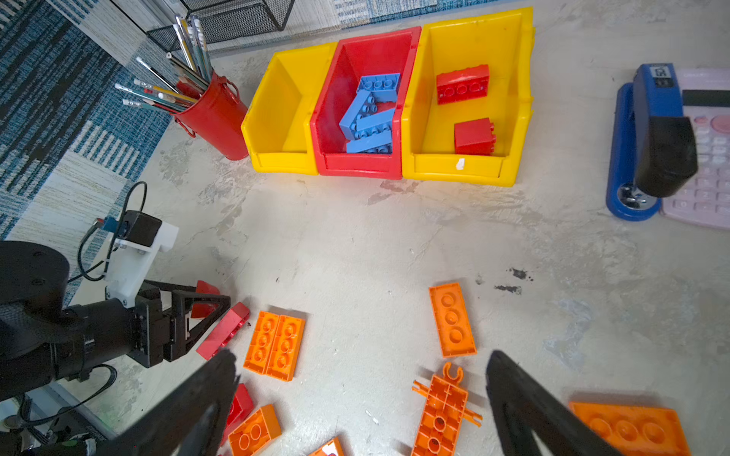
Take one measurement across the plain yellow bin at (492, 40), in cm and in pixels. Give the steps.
True size ≈ 12.2 cm
Edges: (408, 88), (531, 98)
Apparent size = √((531 − 408)² + (98 − 88)²) = 123 px
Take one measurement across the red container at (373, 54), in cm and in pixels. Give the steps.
True size ≈ 18.4 cm
Edges: (352, 176), (371, 35)
Apparent size = √((371 − 352)² + (176 − 35)²) = 142 px
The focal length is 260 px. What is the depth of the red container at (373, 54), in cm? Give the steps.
Depth = focal length × true size / apparent size = 260 × 18.4 / 142 = 33.7 cm
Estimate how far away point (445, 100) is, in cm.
35.8
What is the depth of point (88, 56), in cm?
53.0
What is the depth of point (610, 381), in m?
0.213
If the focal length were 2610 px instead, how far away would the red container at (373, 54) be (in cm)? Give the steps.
Depth = focal length × true size / apparent size = 2610 × 18.4 / 142 = 338.2 cm
